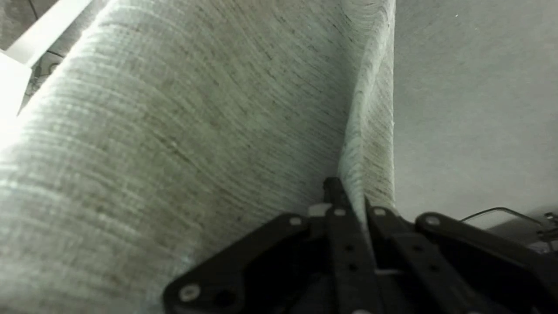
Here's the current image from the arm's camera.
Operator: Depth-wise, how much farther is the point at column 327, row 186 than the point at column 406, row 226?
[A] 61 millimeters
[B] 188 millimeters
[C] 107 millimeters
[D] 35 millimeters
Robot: D
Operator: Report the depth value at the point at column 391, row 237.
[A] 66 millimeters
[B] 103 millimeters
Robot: B
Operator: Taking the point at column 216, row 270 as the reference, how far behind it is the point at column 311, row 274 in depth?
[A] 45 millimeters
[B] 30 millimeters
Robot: B
